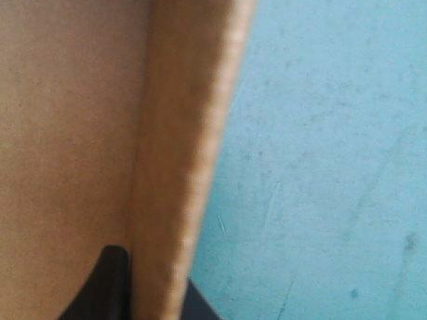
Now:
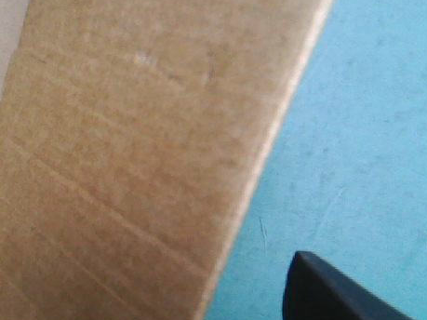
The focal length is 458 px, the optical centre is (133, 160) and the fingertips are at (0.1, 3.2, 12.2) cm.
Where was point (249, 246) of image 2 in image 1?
[212, 240]
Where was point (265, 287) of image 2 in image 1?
[231, 274]
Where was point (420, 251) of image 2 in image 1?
[354, 227]
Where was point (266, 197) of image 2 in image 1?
[219, 197]
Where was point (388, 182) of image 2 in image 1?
[316, 173]
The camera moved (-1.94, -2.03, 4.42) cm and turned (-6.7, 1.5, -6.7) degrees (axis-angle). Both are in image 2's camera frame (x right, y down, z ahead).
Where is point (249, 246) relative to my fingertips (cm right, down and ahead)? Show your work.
Match in image 1: (212, 240)
Lens distortion: small
Corrected for the turn = (212, 240) rotated by (6.7, -1.5, 6.7) degrees = (192, 193)
Disparity in x = 192 - 249 = -57 px
Pixels from centre = 192 - 133 = 59 px
Depth = (focal length * move right - pixels from centre * move ahead) / disparity = (458 * (-1.94) - 59 * 4.42) / (-57) = (-888.52 - 260.78) / (-57) = -1149.3 / (-57) = 20.2 cm
Right of the camera = (x - centre x) * depth / focal length = (249 - 133) * 20.2 / 458 = 5.1 cm
Down from the camera = (y - centre y) * depth / focal length = (246 - 160) * 20.2 / 458 = 3.8 cm
From the fingertips = (right, down, depth) - fingertips = (5.1, 3.8, 20.2) - (0.1, 3.2, 12.2) = (5.0, 0.6, 8.0) cm
Between the fingers? no
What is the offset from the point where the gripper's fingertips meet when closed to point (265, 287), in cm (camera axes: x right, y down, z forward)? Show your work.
Match in image 1: (231, 274)
Lens distortion: small
Corrected for the turn = (231, 274) rotated by (6.7, -1.5, 6.7) degrees = (206, 228)
Disparity in x = 206 - 265 = -59 px
Pixels from centre = 206 - 133 = 73 px
Depth = (focal length * move right - pixels from centre * move ahead) / disparity = (458 * (-1.94) - 73 * 4.42) / (-59) = (-888.52 - 322.66) / (-59) = -1211.18 / (-59) = 20.5 cm
Right of the camera = (x - centre x) * depth / focal length = (265 - 133) * 20.5 / 458 = 5.9 cm
Down from the camera = (y - centre y) * depth / focal length = (287 - 160) * 20.5 / 458 = 5.7 cm
From the fingertips = (right, down, depth) - fingertips = (5.9, 5.7, 20.5) - (0.1, 3.2, 12.2) = (5.8, 2.5, 8.3) cm
Between the fingers? no
